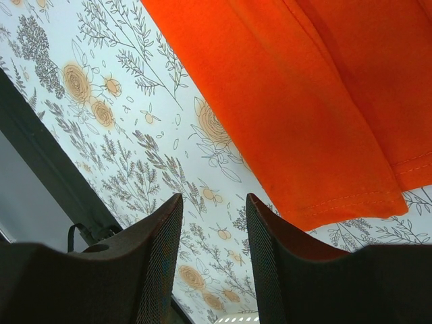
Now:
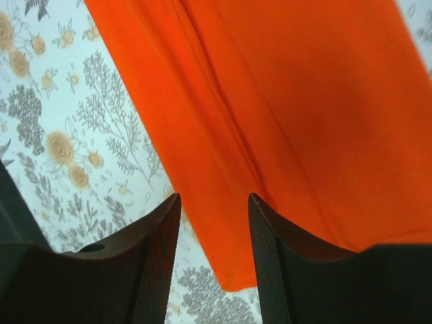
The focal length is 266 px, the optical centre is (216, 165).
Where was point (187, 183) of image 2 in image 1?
[220, 85]
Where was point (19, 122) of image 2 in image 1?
[35, 64]
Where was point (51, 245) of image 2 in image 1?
[100, 197]
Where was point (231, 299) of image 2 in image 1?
hidden
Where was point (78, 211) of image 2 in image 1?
[113, 155]
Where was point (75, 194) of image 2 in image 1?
[104, 135]
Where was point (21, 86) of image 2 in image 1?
[23, 17]
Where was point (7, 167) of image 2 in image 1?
[42, 119]
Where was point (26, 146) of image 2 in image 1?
[49, 90]
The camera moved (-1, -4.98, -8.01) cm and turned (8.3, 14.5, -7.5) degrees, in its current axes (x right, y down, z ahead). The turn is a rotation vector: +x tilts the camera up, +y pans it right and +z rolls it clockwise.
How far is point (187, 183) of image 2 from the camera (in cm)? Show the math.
Same point in image 1: (220, 85)
Lens distortion: small
With the camera's turn undone = (220, 85) rotated by (-8.3, -14.5, 7.5) degrees = (161, 121)
Disparity in y = 121 - 183 = -62 px
Pixels from centre = 121 - 165 = -44 px
Depth = (focal length * move down - pixels from centre * move ahead) / disparity = (266 * (-4.98) - (-44) * (-8.01)) / (-62) = (-1324.68 - 352.44) / (-62) = -1677.12 / (-62) = 27.1 cm
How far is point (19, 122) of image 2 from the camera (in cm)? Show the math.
Same point in image 1: (35, 64)
Lens distortion: small
With the camera's turn undone = (35, 64) rotated by (-8.3, -14.5, 7.5) degrees = (-54, 57)
Disparity in x = -54 - 19 = -73 px
Pixels from centre = -54 - 216 = -270 px
Depth = (focal length * move right - pixels from centre * move ahead) / disparity = (266 * (-1) - (-270) * (-8.01)) / (-73) = (-266 - 2162.7) / (-73) = -2428.7 / (-73) = 33.3 cm
